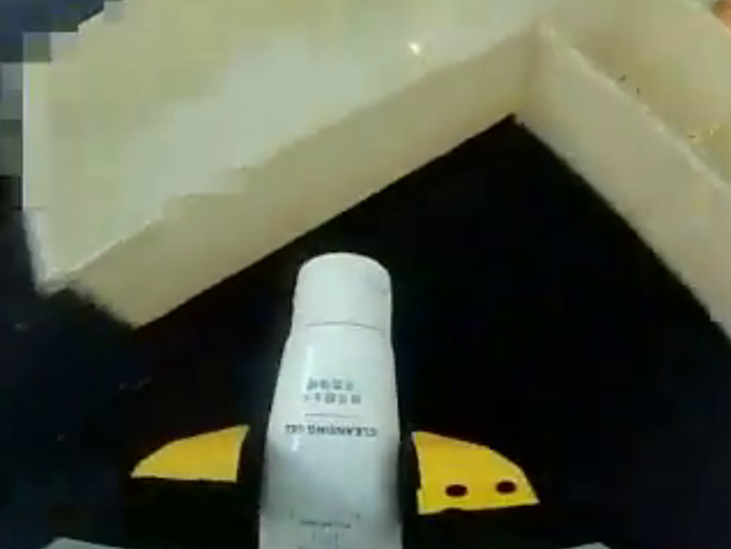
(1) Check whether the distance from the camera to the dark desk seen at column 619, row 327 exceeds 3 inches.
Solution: yep
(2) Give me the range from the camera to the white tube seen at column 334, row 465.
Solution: 3.9 inches
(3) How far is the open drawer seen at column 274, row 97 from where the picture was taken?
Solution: 8.4 inches
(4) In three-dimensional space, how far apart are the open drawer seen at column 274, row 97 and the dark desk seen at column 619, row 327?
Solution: 7.1 inches
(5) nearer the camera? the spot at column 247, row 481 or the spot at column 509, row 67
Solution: the spot at column 247, row 481
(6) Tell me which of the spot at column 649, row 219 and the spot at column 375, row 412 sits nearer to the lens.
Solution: the spot at column 375, row 412
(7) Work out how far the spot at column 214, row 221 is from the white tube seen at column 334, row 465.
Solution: 3.3 inches
